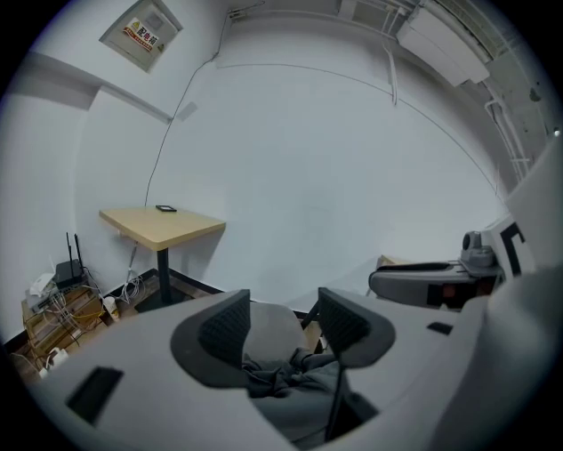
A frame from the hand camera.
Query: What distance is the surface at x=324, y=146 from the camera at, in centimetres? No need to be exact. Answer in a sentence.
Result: That's 76 cm.
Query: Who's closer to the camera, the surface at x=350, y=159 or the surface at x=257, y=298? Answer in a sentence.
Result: The surface at x=350, y=159 is nearer the lens.
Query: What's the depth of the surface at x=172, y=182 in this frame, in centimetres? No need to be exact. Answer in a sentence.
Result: The depth is 86 cm.
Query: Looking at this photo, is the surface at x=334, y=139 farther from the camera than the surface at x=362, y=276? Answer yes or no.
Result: No
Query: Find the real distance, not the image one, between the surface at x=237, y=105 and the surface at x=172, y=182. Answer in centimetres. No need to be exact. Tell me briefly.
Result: About 77 cm apart.
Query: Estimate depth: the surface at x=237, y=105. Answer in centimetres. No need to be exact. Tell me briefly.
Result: Looks like 74 cm.
